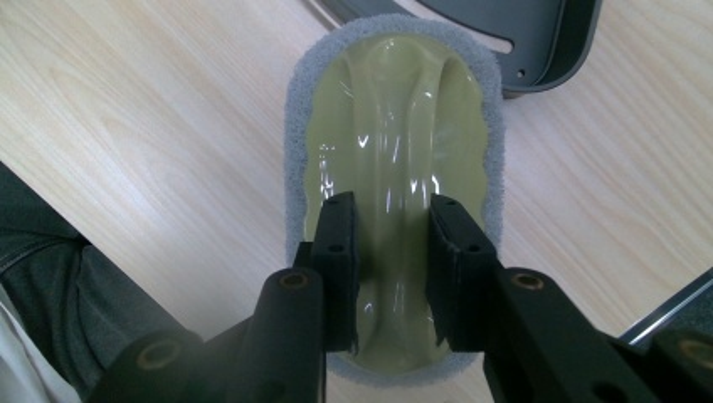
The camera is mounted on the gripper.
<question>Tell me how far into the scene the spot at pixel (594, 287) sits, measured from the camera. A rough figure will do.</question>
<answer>240mm</answer>
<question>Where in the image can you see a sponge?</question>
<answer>(396, 151)</answer>
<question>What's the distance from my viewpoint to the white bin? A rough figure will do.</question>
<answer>not in frame</answer>
